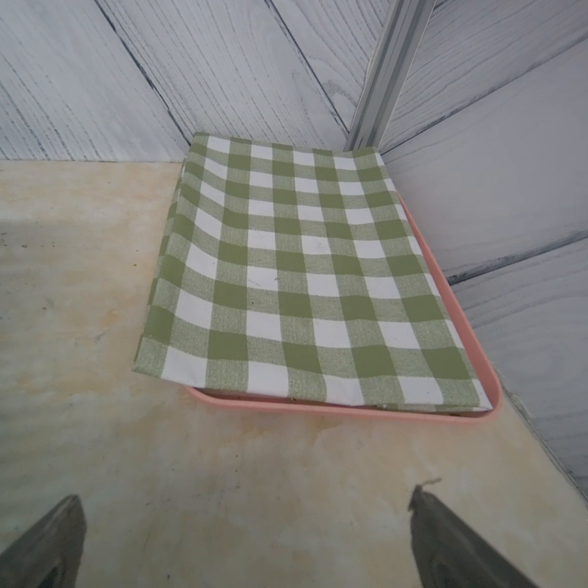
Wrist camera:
Input: distance left right from fingers to the salmon-pink tray at pixel [346, 410]? Tell me briefly.
Output: Roughly 0.053 meters to the right.
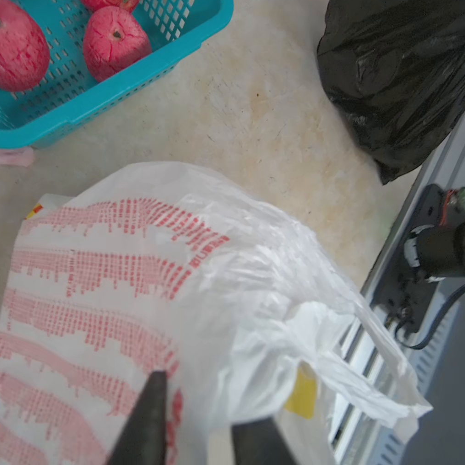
Input: distance left right from fingers to the bag at pixel [121, 271]? Tell me briefly.
Output: Roughly 0.030 meters to the left.
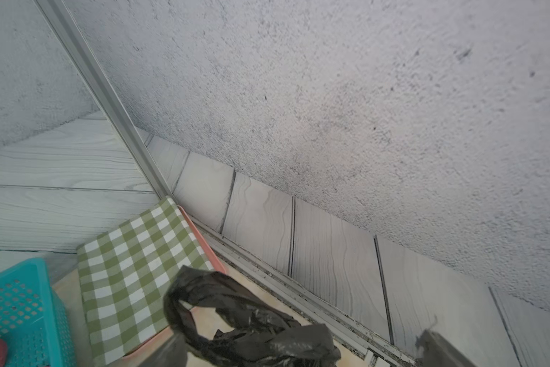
Input: distance left right from fingers to the knot at pixel [261, 343]? Tell me briefly.
Output: Roughly 0.023 meters to the left.
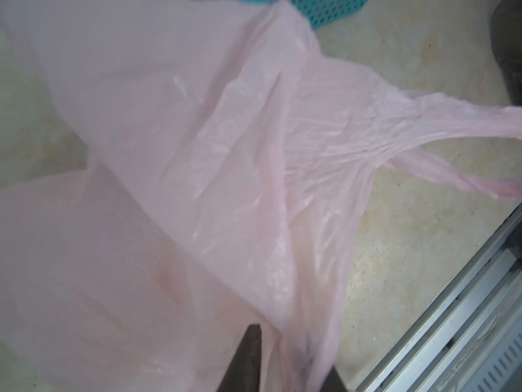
Input: distance left right from fingers to the metal rail at pixel [462, 322]? Tell me briefly.
Output: Roughly 0.251 meters to the right.
